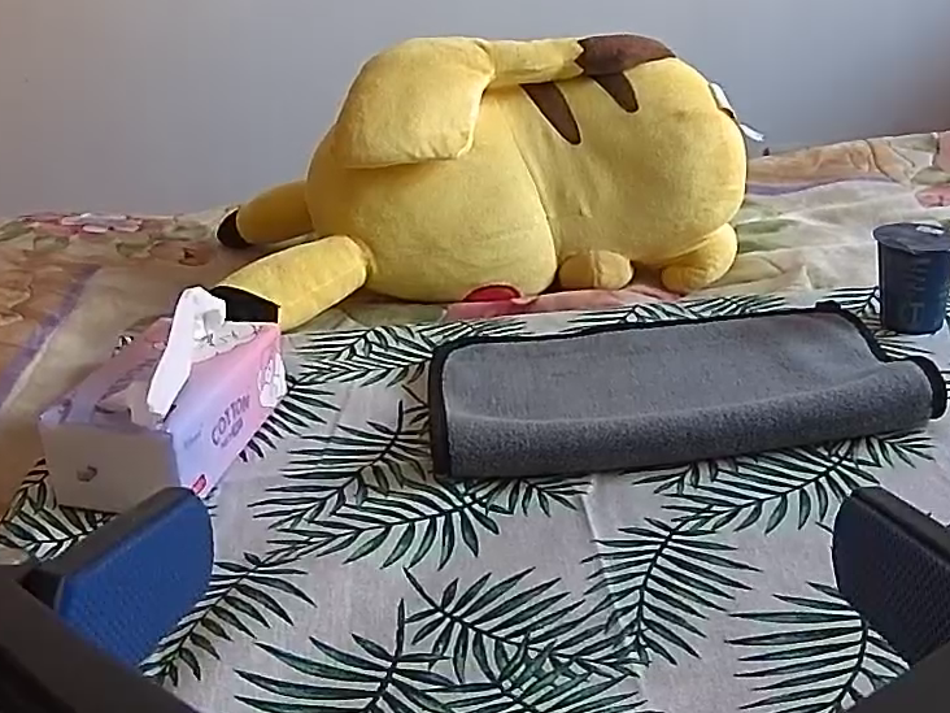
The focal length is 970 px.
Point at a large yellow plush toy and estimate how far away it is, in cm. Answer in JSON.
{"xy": [473, 166], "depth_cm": 75.4}
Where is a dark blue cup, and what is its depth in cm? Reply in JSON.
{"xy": [920, 255], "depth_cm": 60.7}
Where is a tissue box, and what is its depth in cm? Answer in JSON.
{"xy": [105, 460], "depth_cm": 44.5}
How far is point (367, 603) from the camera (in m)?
0.386
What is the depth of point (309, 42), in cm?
168.5
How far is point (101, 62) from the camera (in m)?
1.660
